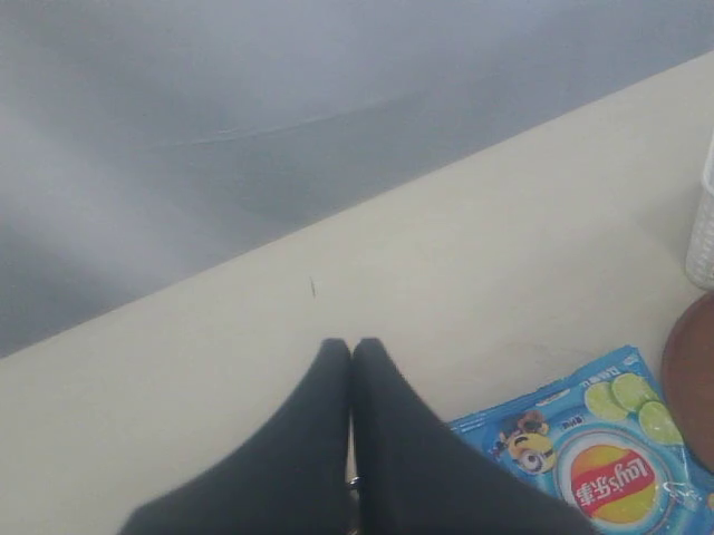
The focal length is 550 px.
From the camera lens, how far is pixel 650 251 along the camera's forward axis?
0.455 metres

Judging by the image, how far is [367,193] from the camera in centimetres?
78.7

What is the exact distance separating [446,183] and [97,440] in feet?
1.284

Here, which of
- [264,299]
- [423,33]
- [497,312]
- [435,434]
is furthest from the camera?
[423,33]

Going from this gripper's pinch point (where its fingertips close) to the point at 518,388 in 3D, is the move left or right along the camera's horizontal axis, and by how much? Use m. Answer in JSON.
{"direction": "right", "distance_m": 0.113}

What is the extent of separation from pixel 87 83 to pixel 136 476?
39.6 cm

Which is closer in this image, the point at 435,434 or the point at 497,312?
the point at 435,434

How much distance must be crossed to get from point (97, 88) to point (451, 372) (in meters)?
0.462

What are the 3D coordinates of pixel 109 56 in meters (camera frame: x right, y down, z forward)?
(-0.251, -0.192, 0.568)

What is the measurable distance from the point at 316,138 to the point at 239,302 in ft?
0.933

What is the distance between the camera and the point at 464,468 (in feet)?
0.222

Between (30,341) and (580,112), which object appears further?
(30,341)

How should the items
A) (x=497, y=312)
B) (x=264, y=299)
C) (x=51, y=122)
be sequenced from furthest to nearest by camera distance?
1. (x=51, y=122)
2. (x=264, y=299)
3. (x=497, y=312)

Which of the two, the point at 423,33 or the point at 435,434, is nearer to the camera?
the point at 435,434

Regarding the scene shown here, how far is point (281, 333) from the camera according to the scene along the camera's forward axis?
46.5 cm

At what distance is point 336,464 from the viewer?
69 mm

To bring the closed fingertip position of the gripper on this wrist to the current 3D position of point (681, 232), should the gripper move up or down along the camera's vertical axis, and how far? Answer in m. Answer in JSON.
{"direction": "up", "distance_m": 0.041}

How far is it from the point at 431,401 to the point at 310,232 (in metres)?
0.226

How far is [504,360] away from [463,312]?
0.179ft

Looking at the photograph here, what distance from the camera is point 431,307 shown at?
1.492ft

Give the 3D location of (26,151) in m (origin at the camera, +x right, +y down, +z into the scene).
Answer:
(-0.348, -0.098, 0.588)

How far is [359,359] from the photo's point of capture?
104 millimetres

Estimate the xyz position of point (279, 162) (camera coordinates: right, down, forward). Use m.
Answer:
(-0.097, -0.104, 0.707)

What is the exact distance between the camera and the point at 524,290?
449mm

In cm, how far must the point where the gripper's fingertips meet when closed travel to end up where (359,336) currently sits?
33.0

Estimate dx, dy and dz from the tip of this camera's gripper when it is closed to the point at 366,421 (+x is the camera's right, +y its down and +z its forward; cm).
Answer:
(0.0, -0.5, -3.6)

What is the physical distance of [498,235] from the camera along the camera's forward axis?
0.501 metres
